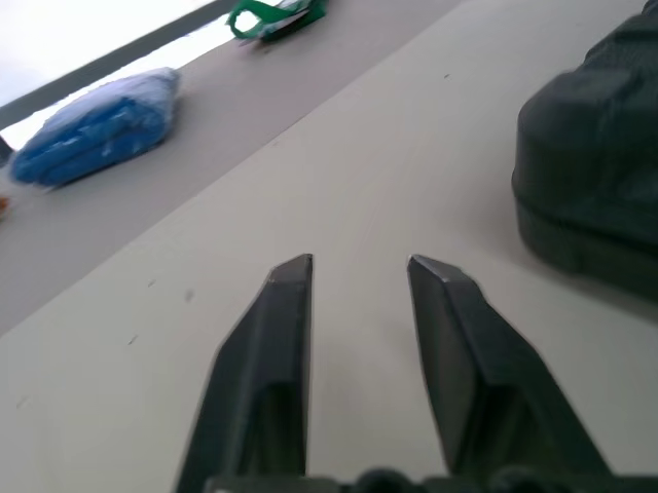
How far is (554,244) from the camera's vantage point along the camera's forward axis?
137 mm

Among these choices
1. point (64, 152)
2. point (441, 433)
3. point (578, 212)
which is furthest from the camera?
point (64, 152)

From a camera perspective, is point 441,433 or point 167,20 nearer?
point 441,433

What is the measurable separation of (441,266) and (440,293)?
0.016 m

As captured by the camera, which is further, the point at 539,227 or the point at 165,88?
the point at 165,88

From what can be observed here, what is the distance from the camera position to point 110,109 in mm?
370

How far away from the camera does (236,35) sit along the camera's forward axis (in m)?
0.506

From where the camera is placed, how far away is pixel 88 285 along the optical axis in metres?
0.243

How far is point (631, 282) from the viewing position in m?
0.124

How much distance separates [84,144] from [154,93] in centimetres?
7.9

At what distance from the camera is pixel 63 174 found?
1.251 ft

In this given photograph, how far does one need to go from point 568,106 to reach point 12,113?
0.818 m

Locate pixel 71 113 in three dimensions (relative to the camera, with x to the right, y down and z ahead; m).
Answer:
(-0.245, -0.130, 0.381)

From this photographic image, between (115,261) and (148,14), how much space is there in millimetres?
719

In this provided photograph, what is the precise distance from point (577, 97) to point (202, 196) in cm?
21.7

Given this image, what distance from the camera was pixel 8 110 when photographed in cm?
65.4

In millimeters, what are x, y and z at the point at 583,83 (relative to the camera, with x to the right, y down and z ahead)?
(85, -56, 134)

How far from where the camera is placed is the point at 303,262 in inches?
3.44

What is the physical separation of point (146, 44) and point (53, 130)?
1.652 feet

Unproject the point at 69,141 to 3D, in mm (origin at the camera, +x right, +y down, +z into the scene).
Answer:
(-239, -100, 367)

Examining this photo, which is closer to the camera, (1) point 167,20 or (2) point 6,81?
(2) point 6,81

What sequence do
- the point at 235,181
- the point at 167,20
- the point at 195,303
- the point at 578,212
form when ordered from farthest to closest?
the point at 167,20, the point at 235,181, the point at 195,303, the point at 578,212

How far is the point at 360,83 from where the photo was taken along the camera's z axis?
326 mm
